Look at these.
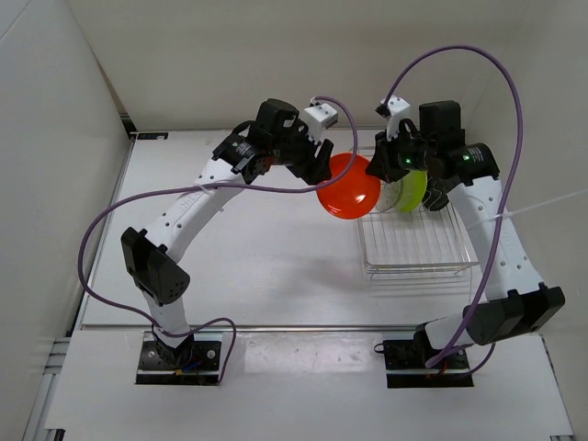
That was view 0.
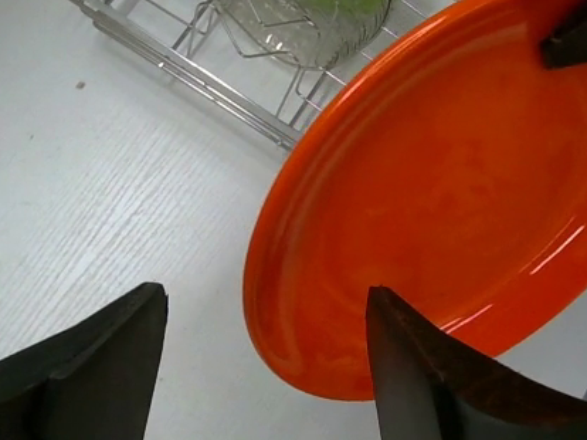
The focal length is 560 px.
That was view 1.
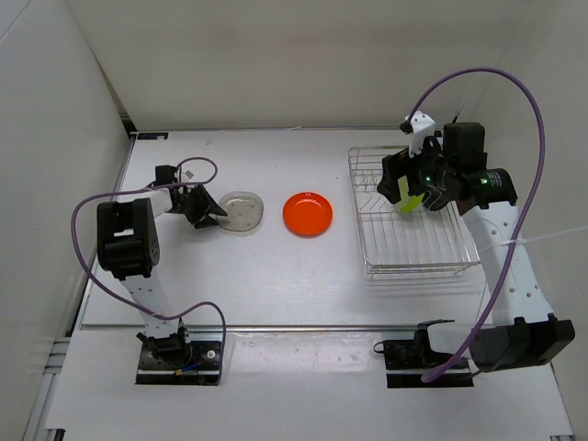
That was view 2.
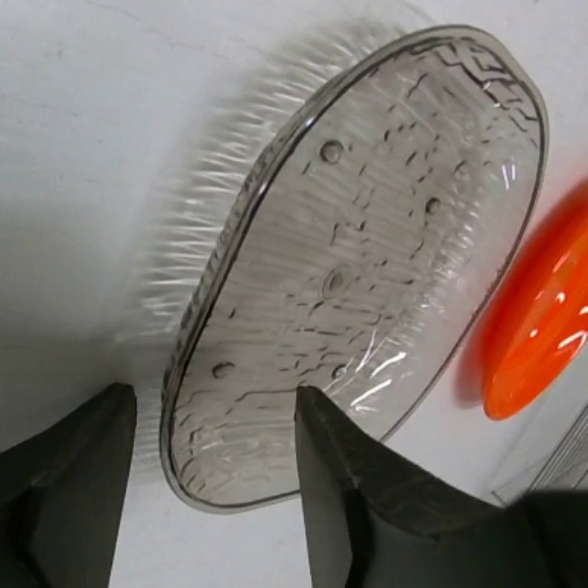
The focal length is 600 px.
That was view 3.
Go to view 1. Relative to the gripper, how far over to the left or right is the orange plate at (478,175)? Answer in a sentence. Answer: The arm's lateral step to align the jaws with the orange plate at (478,175) is 70 mm right.
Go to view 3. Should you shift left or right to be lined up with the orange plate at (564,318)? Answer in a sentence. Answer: To bring the tool in line with the orange plate at (564,318), nudge it right.
